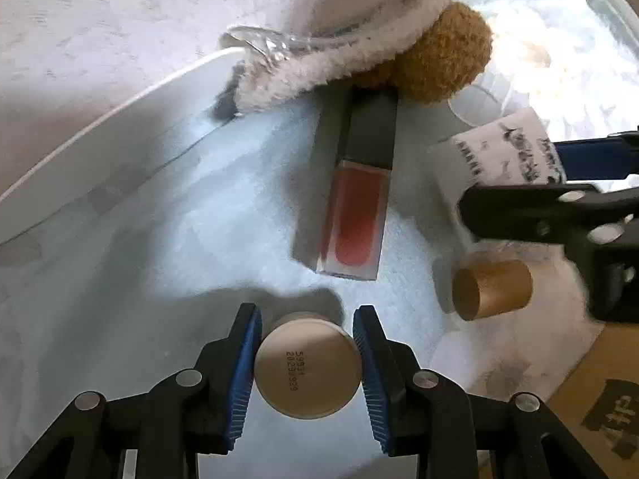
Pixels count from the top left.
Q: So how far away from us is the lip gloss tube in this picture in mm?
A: 126
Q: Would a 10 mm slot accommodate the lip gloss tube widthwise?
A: No
